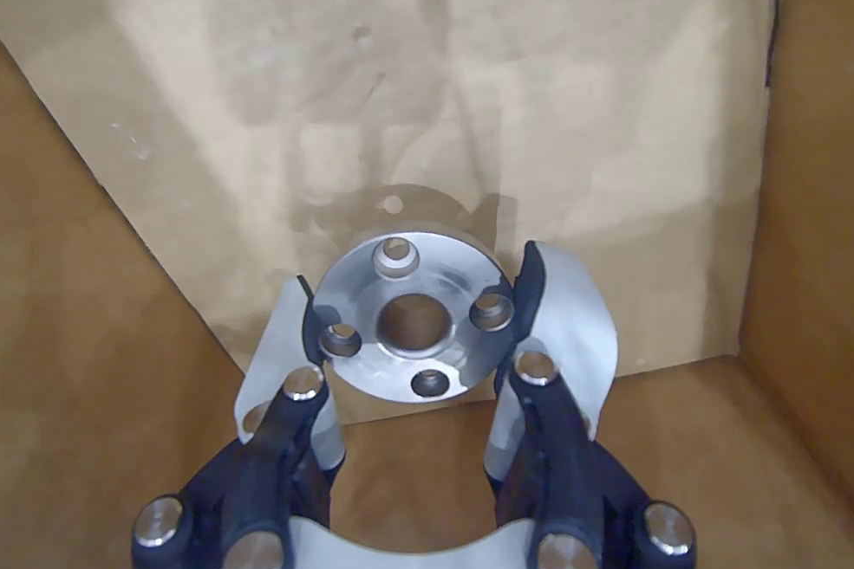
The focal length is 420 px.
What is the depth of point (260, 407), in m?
0.089
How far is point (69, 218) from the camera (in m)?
0.129
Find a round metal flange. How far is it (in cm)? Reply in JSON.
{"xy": [416, 310], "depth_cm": 11.9}
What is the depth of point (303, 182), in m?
0.138
